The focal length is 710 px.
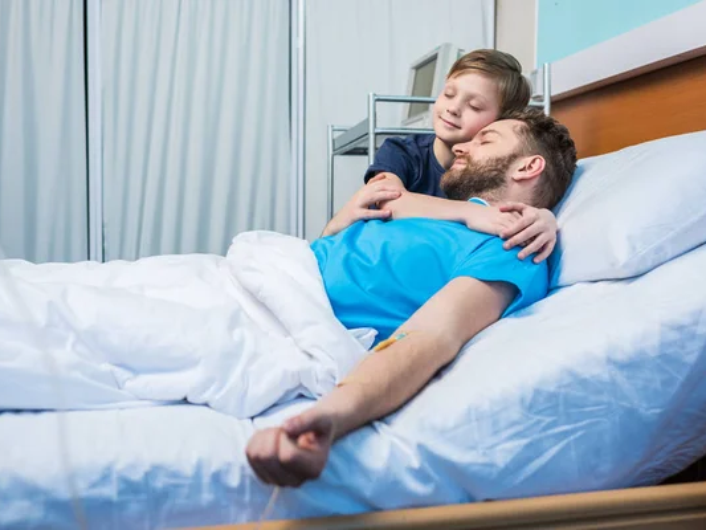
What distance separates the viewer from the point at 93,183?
2948mm

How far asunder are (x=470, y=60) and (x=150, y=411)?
1.13m

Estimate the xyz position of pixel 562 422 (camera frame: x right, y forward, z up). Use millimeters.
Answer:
(220, 739, -165)

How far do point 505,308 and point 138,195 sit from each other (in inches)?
95.9

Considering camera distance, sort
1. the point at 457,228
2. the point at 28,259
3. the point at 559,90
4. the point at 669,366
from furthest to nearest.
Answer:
1. the point at 28,259
2. the point at 559,90
3. the point at 457,228
4. the point at 669,366

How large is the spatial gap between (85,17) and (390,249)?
2.46 m

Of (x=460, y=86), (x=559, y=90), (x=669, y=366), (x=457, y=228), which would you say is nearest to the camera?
(x=669, y=366)

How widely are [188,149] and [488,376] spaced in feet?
8.62

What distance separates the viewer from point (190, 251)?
10.4 feet

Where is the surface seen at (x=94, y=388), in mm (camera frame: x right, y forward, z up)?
(-280, 773, -134)

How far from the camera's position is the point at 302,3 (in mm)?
3084

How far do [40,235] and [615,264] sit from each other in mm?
2496

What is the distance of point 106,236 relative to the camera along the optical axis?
305 cm

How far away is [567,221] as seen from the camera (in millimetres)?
1106

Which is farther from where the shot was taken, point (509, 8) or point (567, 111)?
point (509, 8)

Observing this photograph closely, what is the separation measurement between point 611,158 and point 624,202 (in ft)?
0.92

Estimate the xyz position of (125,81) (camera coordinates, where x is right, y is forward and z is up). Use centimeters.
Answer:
(-98, 307, 79)

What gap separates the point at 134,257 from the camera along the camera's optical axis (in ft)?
10.1

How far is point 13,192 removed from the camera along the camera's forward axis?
2.95 ft

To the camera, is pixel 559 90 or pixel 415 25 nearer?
pixel 559 90

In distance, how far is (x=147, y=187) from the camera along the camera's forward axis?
3104mm

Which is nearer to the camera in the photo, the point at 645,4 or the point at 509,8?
the point at 645,4

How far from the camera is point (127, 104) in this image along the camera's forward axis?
3.08m
